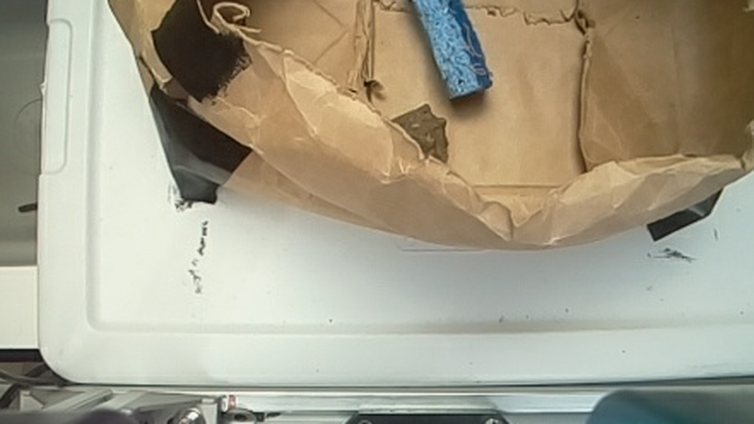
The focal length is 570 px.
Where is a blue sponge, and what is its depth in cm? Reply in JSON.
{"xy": [457, 50], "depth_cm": 25.6}
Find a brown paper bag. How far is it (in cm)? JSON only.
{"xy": [647, 36], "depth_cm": 27.7}
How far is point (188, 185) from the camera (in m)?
0.28
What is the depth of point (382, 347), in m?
0.28
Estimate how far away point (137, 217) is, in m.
0.29
